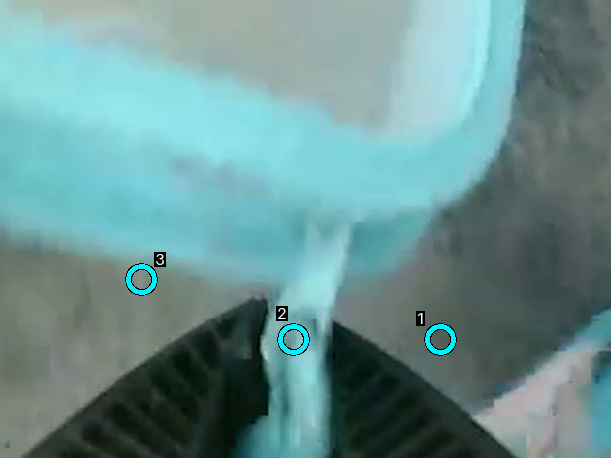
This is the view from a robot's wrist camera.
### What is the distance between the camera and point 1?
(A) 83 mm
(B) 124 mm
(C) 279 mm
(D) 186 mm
D

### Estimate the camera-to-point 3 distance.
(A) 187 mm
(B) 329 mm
A

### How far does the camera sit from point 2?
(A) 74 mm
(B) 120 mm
B

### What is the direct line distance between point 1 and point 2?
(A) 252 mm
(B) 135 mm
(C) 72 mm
C

